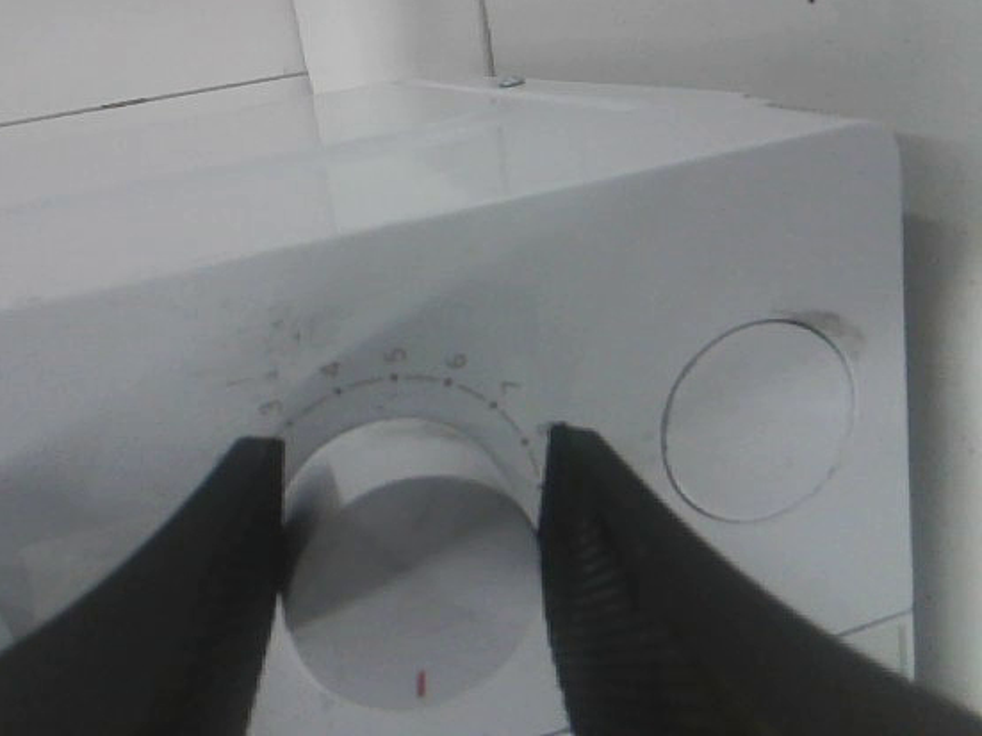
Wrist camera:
Prompt: Give me the depth of the round button at pixel column 758, row 410. Use cm.
Response: 15

Prompt: How far is the round button at pixel column 758, row 410 displaced sideways from the gripper fingers? Use cm.
Response: right 6

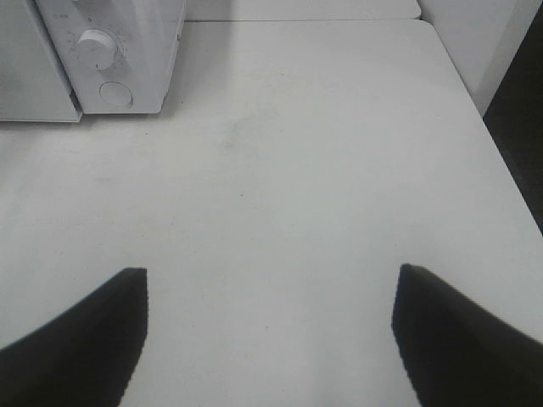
Prompt: Give me the depth of the round button at pixel column 115, row 93. Use cm.
Response: 49

Prompt: How far is the round button at pixel column 115, row 93 displaced sideways from the gripper fingers? Use cm.
Response: left 17

